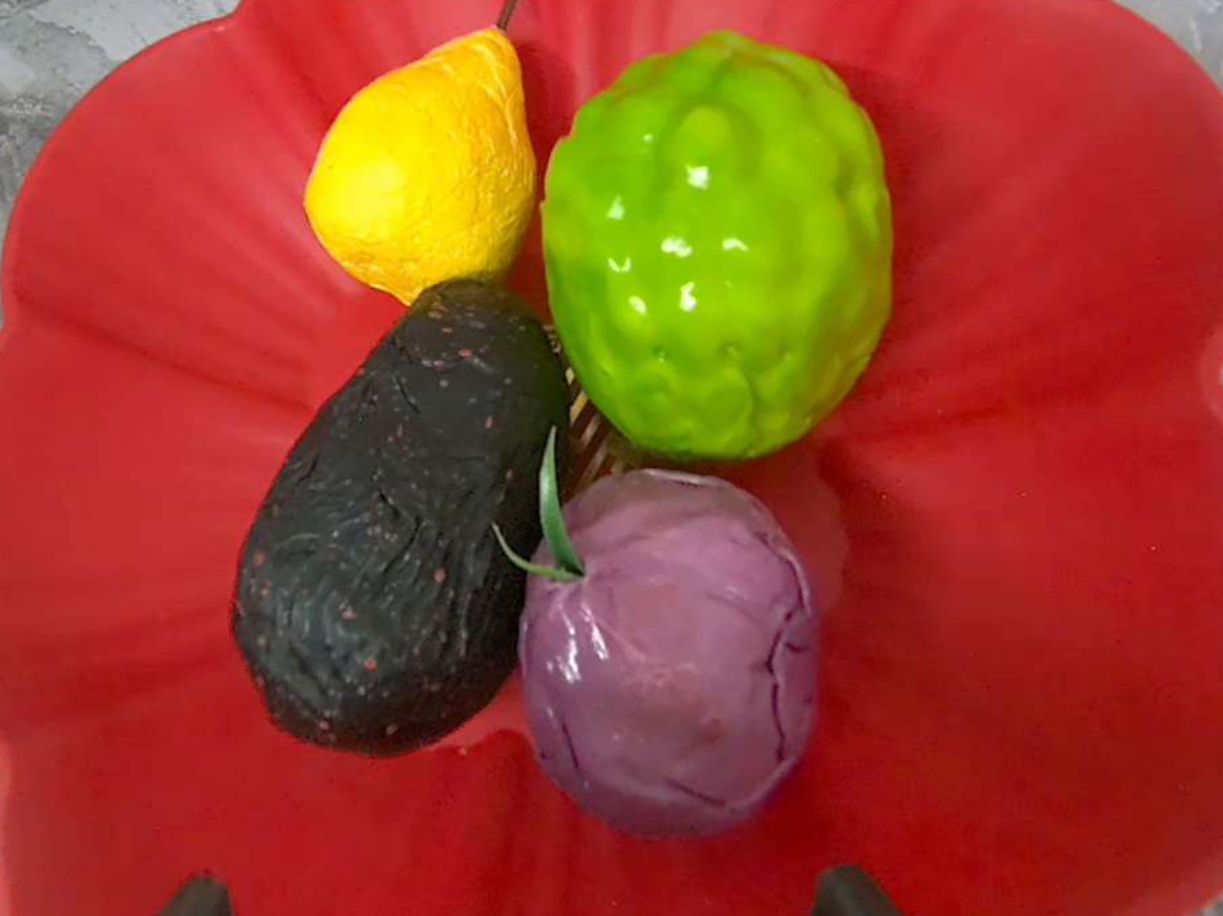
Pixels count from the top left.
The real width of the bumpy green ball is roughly 5.9 centimeters.
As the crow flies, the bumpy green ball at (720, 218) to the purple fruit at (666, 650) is 6.4 centimeters.
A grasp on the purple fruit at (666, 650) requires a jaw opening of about 4.7 centimeters.
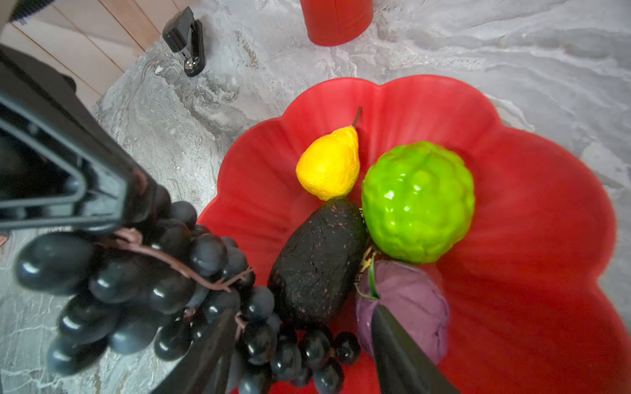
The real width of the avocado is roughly 5.0 centimeters.
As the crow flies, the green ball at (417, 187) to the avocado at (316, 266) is 7.2 centimeters.
